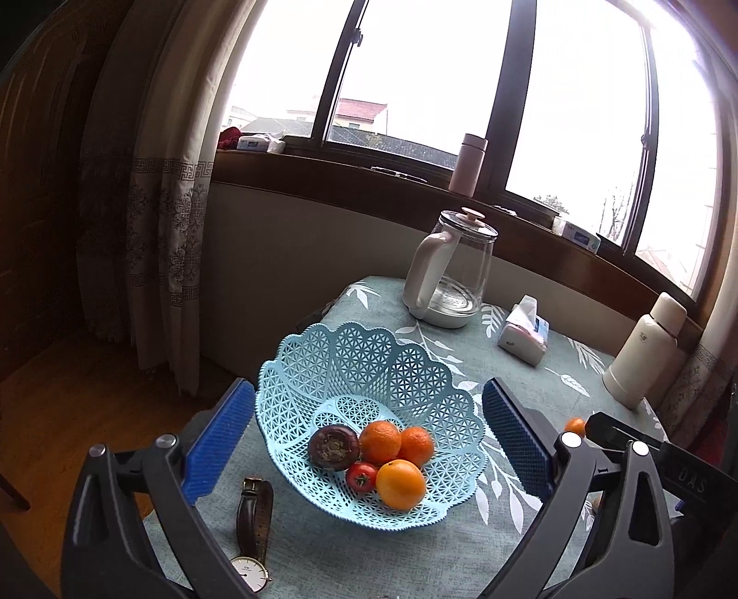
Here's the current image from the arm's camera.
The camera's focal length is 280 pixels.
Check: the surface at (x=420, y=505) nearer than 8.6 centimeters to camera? No
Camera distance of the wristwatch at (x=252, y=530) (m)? I'd estimate 0.137 meters.
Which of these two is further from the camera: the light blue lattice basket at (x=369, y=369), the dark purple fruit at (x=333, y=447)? The more distant is the light blue lattice basket.
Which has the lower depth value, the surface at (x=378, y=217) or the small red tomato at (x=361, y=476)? The nearer one is the small red tomato at (x=361, y=476).
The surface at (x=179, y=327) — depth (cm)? Its depth is about 82.3 centimeters.
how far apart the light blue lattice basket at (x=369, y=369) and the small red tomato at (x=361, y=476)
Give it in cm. Straight line: 13.6 centimeters.
